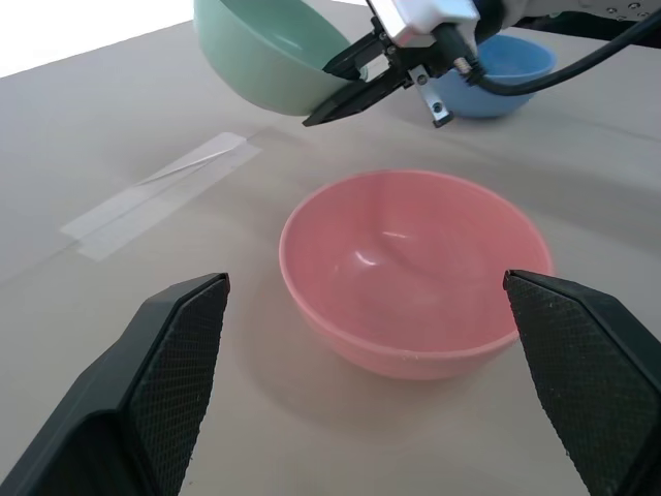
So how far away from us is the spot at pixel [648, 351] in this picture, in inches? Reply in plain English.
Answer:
The spot at pixel [648, 351] appears at a camera distance of 2.4 in.
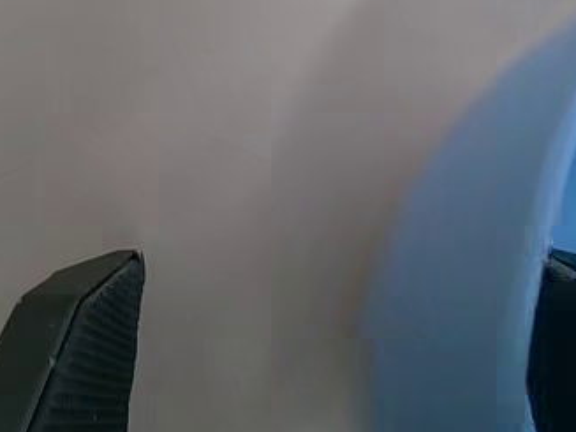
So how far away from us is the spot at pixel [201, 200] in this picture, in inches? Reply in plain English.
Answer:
The spot at pixel [201, 200] appears at a camera distance of 4.8 in.
